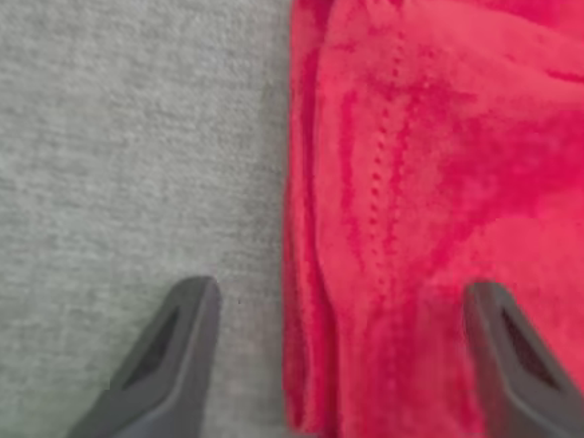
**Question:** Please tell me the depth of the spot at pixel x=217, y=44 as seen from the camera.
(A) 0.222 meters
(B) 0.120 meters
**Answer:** (B) 0.120 meters

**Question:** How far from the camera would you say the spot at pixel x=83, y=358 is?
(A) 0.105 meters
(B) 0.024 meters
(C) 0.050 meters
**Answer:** (A) 0.105 meters

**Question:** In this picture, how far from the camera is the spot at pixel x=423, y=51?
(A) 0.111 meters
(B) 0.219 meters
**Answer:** (A) 0.111 meters

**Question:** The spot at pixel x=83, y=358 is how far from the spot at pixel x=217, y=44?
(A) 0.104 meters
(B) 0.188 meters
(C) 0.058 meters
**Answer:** (C) 0.058 meters

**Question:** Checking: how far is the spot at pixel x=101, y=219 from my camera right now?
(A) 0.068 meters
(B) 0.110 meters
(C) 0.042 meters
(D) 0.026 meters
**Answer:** (B) 0.110 meters

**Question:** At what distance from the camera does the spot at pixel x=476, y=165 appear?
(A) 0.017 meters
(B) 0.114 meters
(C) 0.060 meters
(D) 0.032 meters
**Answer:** (B) 0.114 meters

